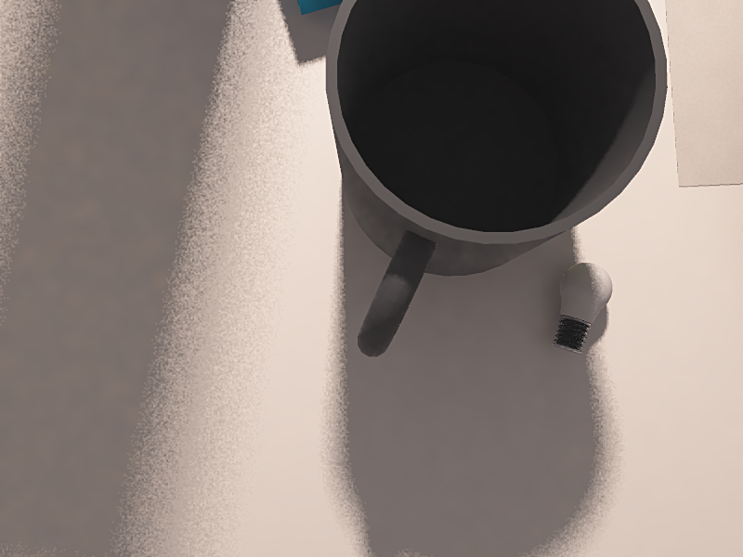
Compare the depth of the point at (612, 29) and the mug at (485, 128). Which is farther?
The mug at (485, 128), it's more distant.

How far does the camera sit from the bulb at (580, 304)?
I'd estimate 28.8cm.

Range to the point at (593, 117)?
Depth: 25.6cm.

